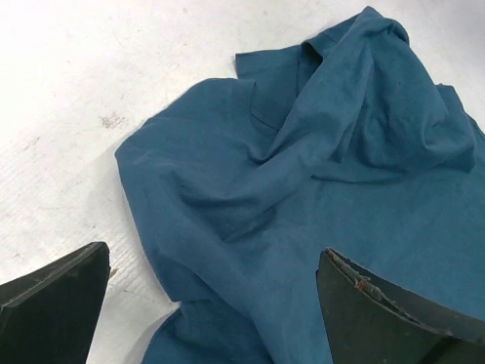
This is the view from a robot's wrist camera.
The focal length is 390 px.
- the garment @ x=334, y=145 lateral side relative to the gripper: right
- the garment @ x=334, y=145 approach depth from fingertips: 13.8 cm
